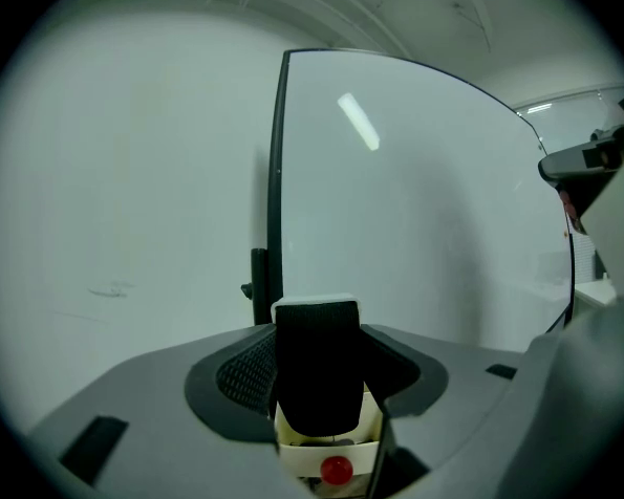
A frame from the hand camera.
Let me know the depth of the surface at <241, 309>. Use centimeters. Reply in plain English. The camera sees the surface at <241, 309> at a depth of 21.6 cm.
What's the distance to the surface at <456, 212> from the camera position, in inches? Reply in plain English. Along the camera's viewing axis, the surface at <456, 212> is 8.1 in out.
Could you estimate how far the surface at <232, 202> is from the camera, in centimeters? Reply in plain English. From the lens, the surface at <232, 202> is about 23.1 cm away.
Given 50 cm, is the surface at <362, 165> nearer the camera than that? Yes.
